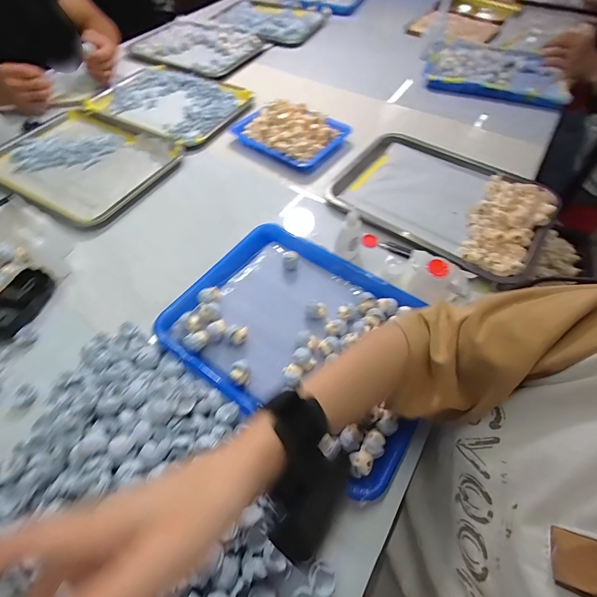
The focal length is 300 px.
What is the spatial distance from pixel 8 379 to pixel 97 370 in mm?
114

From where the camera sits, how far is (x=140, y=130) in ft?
2.163

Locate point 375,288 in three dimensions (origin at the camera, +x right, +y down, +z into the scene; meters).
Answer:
(0.110, -0.015, 0.428)

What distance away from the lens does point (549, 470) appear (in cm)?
18.1

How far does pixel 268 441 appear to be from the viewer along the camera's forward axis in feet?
0.563

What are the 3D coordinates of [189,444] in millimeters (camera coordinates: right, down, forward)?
(-110, 147, 302)

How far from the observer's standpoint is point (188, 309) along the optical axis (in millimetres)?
413

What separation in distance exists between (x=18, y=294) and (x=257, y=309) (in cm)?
32.1

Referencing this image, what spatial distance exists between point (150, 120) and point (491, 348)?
31.71 inches

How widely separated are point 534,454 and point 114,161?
0.776 m

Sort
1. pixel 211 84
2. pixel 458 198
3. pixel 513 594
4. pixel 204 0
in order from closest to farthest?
pixel 513 594
pixel 458 198
pixel 211 84
pixel 204 0

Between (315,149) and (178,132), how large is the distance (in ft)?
1.008

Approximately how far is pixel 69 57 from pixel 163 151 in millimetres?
817

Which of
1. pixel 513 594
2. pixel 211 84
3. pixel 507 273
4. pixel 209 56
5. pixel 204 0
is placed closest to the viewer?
pixel 513 594

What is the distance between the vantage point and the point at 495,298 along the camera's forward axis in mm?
242

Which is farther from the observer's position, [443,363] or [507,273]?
[507,273]

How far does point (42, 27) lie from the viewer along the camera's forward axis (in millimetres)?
934

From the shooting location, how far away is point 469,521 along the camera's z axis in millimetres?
228

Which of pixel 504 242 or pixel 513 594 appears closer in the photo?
pixel 513 594

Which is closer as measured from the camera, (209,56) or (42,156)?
(42,156)

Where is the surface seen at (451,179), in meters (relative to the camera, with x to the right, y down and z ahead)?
(0.295, -0.229, 0.577)

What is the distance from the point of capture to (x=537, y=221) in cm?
48.9

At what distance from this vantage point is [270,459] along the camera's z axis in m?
0.166
